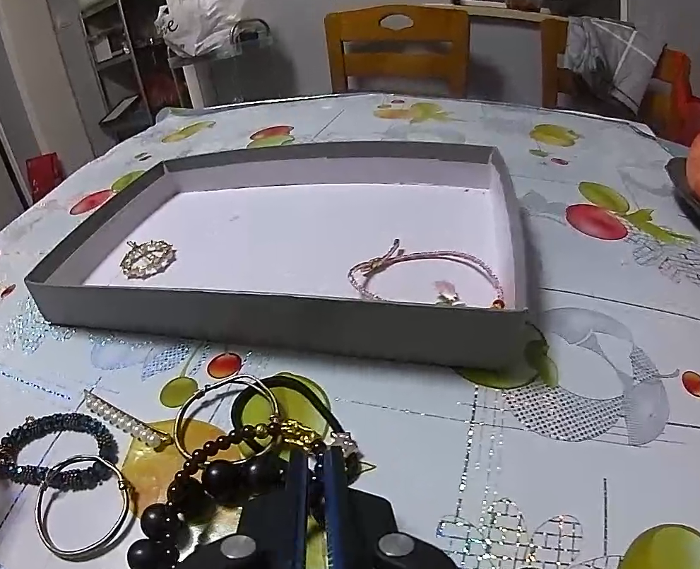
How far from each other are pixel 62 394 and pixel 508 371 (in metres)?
0.229

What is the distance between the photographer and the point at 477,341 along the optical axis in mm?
174

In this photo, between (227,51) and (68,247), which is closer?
(68,247)

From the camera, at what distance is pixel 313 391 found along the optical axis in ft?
0.610

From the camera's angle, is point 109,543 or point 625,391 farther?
point 625,391

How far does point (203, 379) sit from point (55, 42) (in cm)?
263.2

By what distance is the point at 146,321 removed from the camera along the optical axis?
0.217 metres

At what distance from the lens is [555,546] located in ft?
0.389

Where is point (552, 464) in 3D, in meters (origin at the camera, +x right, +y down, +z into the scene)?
(0.081, 0.066, 0.146)

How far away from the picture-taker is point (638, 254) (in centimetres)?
25.8

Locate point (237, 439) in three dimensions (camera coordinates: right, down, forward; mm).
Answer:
(-45, 61, 162)

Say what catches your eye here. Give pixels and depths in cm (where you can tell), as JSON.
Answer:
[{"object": "pearl hair clip", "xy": [126, 424], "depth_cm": 17.1}, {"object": "pink cord bracelet", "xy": [426, 279]}, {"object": "blue beaded bracelet", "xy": [63, 449]}, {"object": "dark bead bracelet", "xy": [204, 495]}, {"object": "silver hoop", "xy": [84, 516]}]

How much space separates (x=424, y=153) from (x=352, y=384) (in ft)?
0.677

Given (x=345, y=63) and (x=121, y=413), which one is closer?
(x=121, y=413)

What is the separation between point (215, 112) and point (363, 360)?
60.3cm

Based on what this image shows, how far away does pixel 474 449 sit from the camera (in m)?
0.156

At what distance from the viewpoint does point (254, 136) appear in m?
0.509

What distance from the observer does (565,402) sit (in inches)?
6.64
